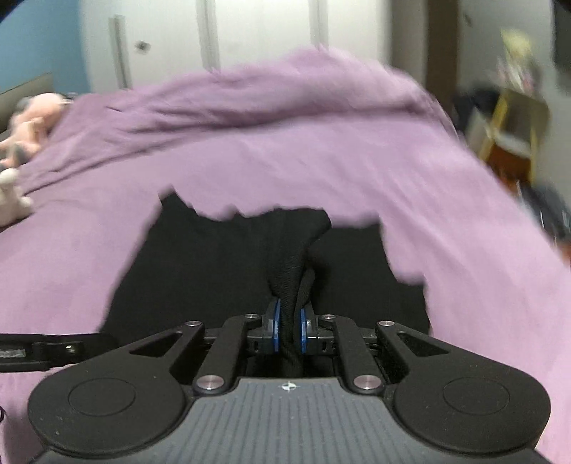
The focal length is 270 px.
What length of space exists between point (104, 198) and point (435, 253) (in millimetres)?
549

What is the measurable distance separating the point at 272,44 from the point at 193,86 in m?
1.208

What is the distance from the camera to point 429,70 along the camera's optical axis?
2.570 meters

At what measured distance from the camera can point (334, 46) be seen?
4.866 ft

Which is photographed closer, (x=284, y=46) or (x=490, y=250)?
(x=490, y=250)

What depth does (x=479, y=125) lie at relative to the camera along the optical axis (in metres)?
1.422

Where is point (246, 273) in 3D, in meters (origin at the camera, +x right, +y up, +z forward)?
(-0.034, -0.025, 0.212)

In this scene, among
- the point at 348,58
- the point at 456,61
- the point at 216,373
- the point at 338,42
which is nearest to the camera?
the point at 216,373

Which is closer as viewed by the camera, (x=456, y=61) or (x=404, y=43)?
(x=456, y=61)

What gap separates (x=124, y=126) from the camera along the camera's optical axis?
61.2 cm

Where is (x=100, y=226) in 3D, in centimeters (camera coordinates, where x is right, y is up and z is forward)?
(-30.1, 2.5, 34.6)

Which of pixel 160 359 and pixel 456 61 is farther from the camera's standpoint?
pixel 456 61

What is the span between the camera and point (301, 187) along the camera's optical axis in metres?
0.362

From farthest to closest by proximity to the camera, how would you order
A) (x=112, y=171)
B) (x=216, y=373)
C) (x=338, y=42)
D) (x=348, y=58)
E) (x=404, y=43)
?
(x=404, y=43) → (x=338, y=42) → (x=348, y=58) → (x=112, y=171) → (x=216, y=373)

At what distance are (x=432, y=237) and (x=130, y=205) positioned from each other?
1.438 ft

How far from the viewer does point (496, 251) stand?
0.756ft

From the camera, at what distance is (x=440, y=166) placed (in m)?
0.395

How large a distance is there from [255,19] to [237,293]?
6.524ft

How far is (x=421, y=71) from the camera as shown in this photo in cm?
273.2

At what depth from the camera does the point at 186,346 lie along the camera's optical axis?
0.233 feet

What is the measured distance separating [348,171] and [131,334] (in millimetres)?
349

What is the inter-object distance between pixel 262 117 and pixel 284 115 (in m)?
0.057

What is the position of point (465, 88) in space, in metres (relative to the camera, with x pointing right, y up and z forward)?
(1.816, 1.575, 1.937)
